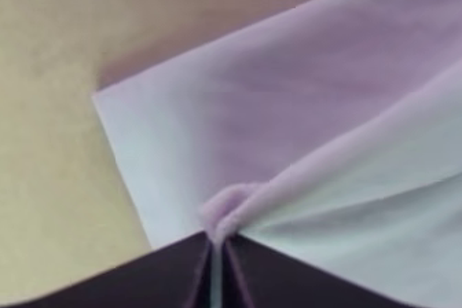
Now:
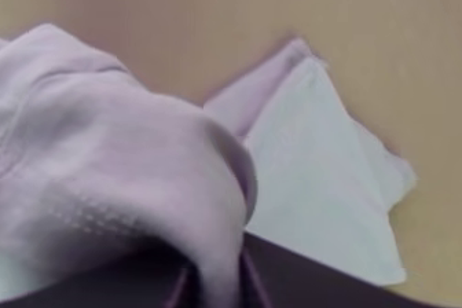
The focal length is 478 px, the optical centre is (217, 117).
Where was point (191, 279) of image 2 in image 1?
on the gripper
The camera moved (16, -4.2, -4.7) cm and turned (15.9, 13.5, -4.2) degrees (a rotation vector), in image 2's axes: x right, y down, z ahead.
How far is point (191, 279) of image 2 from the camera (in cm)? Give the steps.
Same point in image 1: it moves with the camera, so can't triangulate
Estimated depth ≈ 7.8 cm
